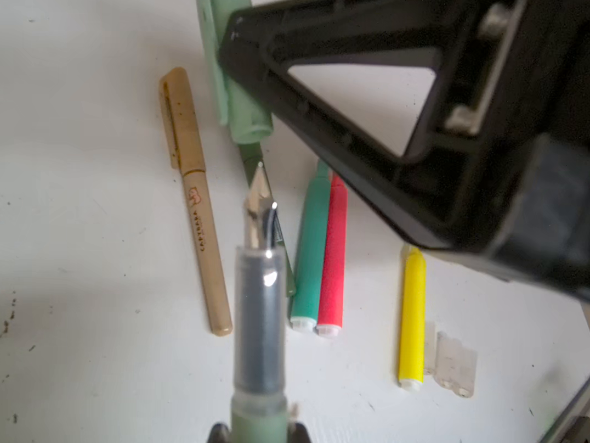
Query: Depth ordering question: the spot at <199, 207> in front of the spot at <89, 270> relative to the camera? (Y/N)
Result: N
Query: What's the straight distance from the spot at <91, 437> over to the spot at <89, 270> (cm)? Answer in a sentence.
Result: The vector from the spot at <91, 437> to the spot at <89, 270> has a length of 6.1 centimeters.
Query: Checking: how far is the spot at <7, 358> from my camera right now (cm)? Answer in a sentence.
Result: The depth at the spot at <7, 358> is 12.1 centimeters.
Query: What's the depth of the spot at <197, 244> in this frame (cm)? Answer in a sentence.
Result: The spot at <197, 244> appears at a camera distance of 18.2 centimeters.
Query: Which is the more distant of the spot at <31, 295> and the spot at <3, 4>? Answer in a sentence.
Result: Comparing how far the spot at <31, 295> and the spot at <3, 4> are from the camera, the farther is the spot at <3, 4>.
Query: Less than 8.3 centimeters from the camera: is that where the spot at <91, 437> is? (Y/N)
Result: N
